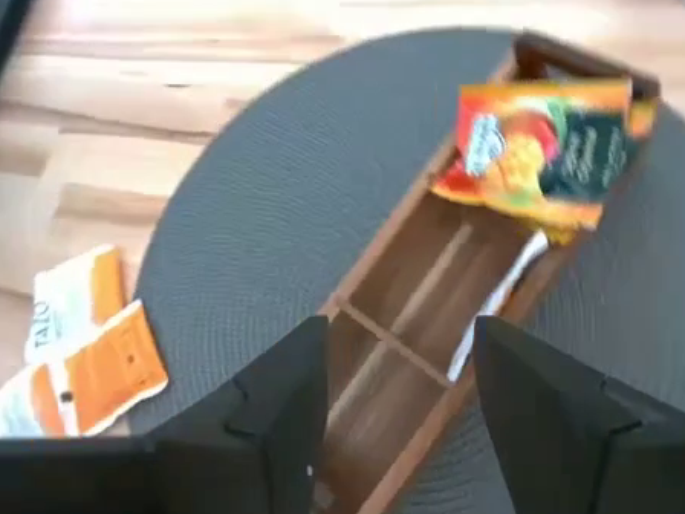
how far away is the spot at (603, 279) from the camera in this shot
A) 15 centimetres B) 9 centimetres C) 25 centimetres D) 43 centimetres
C
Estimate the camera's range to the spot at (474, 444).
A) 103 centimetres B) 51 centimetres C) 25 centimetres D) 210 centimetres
C
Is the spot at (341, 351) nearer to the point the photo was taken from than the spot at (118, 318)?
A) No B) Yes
B
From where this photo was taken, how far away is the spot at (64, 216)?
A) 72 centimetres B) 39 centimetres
B
